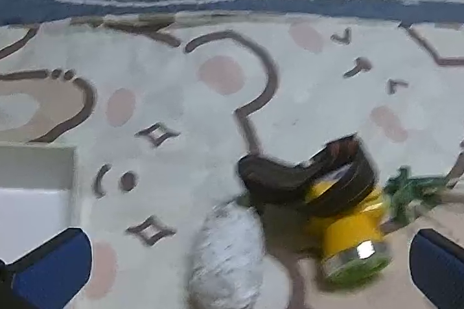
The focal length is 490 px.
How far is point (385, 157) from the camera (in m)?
0.432
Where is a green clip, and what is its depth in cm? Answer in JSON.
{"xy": [410, 190], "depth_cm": 38.3}
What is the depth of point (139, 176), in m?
0.403
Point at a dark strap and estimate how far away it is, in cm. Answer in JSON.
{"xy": [280, 180], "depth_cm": 34.0}
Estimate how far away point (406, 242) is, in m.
0.365
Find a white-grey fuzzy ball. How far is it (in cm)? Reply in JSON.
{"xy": [223, 266], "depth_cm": 30.2}
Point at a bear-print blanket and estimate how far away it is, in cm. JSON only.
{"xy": [316, 76], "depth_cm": 48.8}
